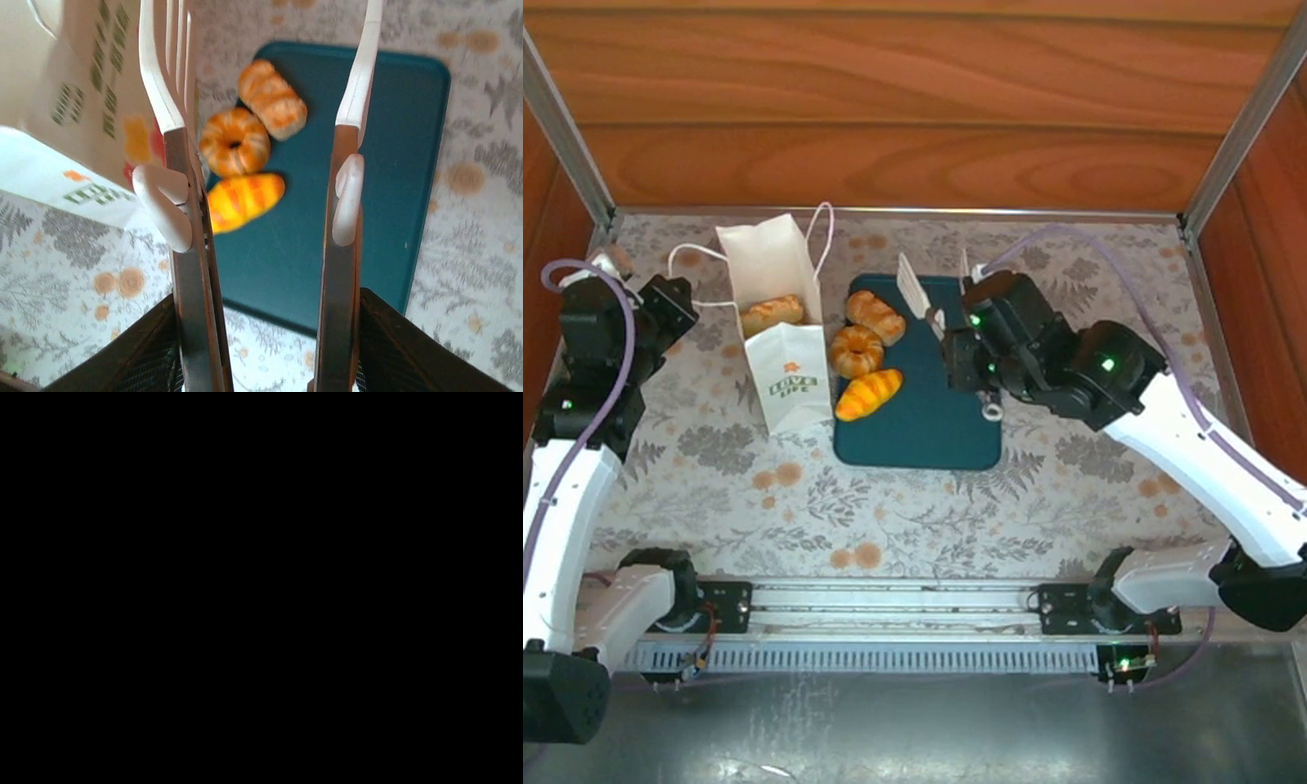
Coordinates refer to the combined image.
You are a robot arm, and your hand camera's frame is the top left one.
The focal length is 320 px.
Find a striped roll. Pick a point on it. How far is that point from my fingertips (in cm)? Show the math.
Where the fingertips would meet: pixel (269, 305), depth ≈ 9.6 cm
Striped roll: pixel (272, 98), depth ≈ 39.8 cm
Ahead = object depth − fingertip depth = 39.8 − 9.6 = 30.2 cm
Right of the fingertips ≈ 1.0 cm
Down from the fingertips ≈ -15.8 cm
Straight-line distance = √(ahead² + right² + down²) = √(30.2² + 1.0² + (-15.8)²) = 34.1 cm
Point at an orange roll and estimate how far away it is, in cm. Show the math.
Location: (242, 200)
Opposite edges: (242, 175), (251, 220)
Size in pixels = √((251 − 242)² + (220 − 175)²) = 46 px
True size ≈ 5.6 cm
Depth = focal length × true size / size in pixels = 320 × 5.6 / 46 = 39.0 cm
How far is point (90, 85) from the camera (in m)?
0.238
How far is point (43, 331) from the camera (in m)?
0.432
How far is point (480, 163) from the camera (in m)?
0.373
